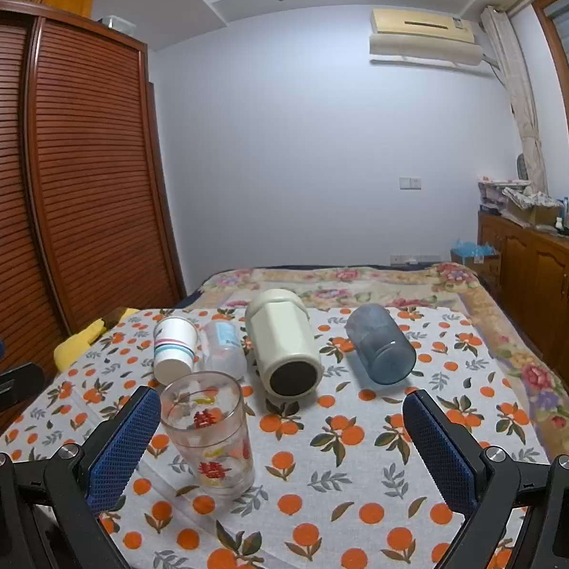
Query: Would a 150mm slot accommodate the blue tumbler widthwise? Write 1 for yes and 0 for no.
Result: 1
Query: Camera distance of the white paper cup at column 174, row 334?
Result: Looks like 383mm.
